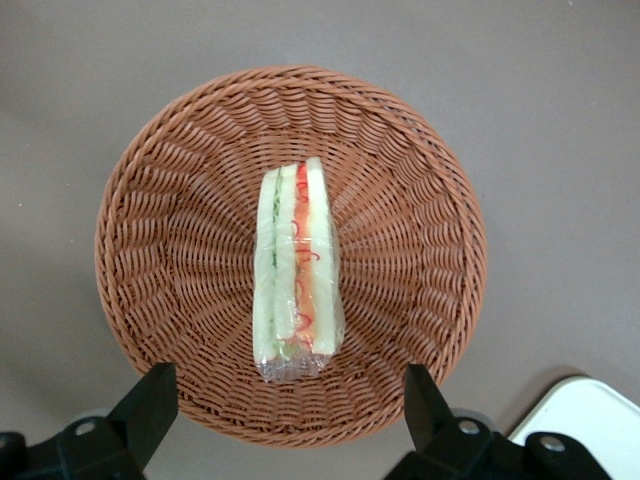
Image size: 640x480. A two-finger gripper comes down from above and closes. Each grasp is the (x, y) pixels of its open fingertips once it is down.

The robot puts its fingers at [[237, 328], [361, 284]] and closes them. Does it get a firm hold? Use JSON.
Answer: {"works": true}

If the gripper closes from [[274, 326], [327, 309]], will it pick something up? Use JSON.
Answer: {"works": false, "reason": "too_narrow"}

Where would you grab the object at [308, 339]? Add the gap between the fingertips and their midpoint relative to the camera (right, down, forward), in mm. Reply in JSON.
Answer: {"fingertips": [[227, 300], [367, 295]], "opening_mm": 89, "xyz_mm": [-16, 33, 245]}

